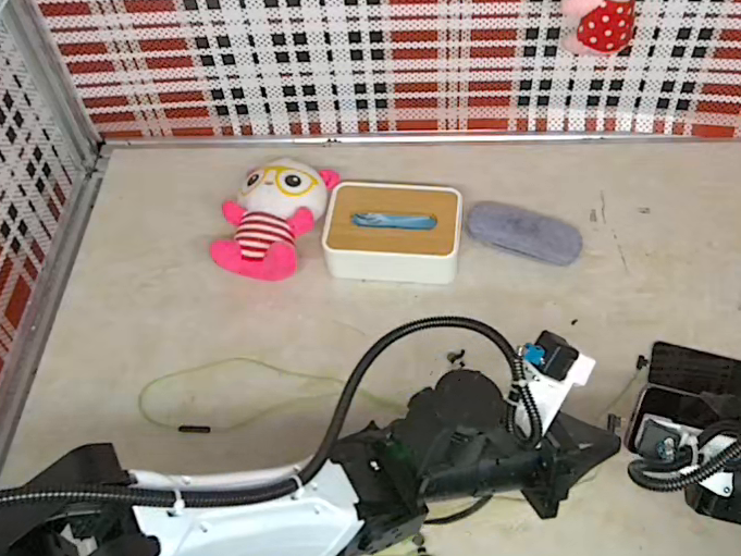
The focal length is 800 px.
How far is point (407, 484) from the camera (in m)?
0.632
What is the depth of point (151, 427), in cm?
94.8
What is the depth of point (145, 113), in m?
1.244
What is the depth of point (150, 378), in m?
0.983
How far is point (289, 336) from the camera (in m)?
1.025
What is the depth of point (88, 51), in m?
1.142
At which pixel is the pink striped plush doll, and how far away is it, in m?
(279, 204), 1.075 m
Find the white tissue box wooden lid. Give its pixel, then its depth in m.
(395, 221), 1.100 m
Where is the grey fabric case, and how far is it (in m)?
(511, 231), 1.083 m
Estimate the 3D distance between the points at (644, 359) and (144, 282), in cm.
66.7
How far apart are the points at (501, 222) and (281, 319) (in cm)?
32.1
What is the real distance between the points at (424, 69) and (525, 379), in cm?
64.8
